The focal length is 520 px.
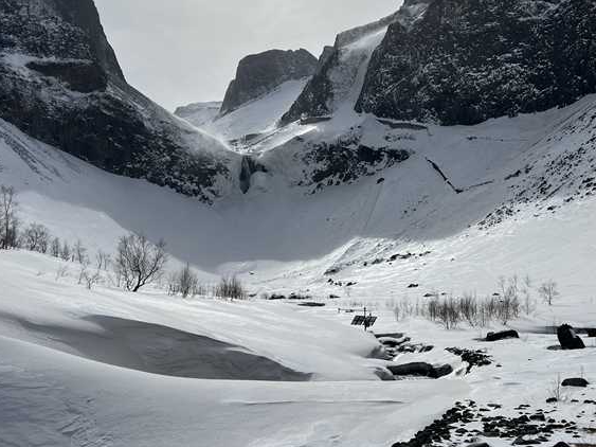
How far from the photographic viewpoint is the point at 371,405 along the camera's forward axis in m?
9.87

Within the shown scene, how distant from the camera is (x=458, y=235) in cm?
5145

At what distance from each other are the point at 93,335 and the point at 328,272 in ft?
154

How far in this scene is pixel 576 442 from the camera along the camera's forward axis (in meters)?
6.70

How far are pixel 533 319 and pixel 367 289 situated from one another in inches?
809

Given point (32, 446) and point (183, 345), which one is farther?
point (183, 345)

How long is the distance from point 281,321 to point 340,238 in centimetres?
4649

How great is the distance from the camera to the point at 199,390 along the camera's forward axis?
8747 millimetres

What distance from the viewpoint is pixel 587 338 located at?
1913cm

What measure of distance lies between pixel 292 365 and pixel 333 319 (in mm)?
16846

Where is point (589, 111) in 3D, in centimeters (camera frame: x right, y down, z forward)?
(3553, -1363, 6293)

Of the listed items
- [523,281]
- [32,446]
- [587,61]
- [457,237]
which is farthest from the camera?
[587,61]

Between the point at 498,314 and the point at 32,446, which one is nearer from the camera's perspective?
the point at 32,446

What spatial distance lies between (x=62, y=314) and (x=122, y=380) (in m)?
3.49

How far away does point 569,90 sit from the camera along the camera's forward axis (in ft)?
251

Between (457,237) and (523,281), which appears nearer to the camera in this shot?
(523,281)

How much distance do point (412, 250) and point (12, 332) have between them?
157ft

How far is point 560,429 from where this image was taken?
769cm

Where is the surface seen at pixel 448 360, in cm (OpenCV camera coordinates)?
(536, 489, 1855)

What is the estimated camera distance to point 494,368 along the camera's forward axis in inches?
600

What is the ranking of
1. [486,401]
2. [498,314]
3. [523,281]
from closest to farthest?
[486,401] → [498,314] → [523,281]

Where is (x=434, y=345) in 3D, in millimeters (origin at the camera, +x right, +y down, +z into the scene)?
(5810, 5202, 22117)

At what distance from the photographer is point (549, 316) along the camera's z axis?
25.6 m
